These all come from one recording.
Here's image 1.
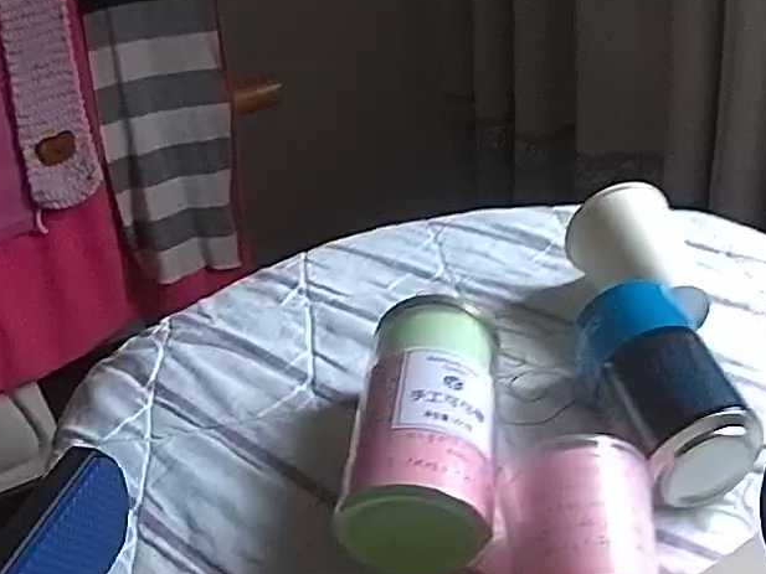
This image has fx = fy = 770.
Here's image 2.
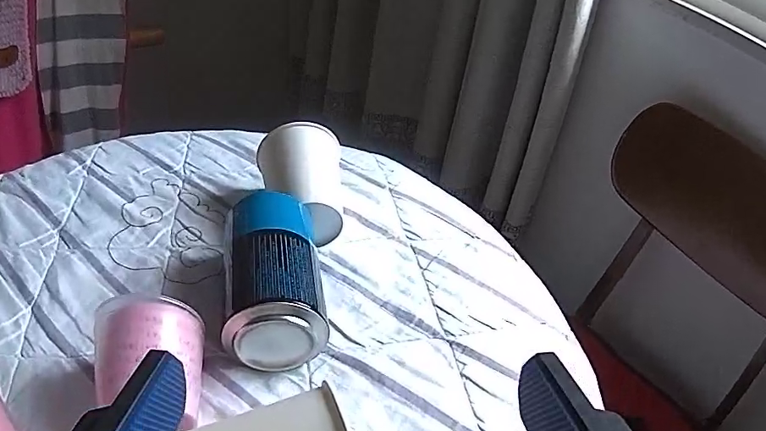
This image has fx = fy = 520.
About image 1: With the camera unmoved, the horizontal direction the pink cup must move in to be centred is left.
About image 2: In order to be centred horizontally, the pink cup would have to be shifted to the right.
